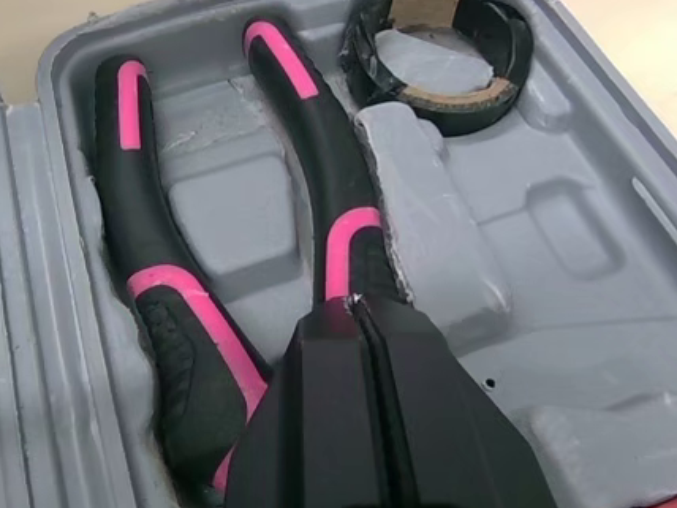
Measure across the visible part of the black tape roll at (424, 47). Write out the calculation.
Physical size ≈ 4.3 cm
Opposite edges: (349, 20), (523, 83)
Size in pixels = √((523 - 349)² + (83 - 20)²) = 185 px
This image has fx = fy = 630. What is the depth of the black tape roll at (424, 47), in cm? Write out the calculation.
Depth = focal length · physical size / size in pixels = 630 · 4.3 / 185 = 14.6 cm
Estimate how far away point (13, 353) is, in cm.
11.2
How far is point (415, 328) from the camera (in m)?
0.08
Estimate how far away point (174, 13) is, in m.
0.15
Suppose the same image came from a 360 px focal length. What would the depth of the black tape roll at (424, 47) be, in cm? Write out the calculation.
Depth = focal length · physical size / size in pixels = 360 · 4.3 / 185 = 8.4 cm
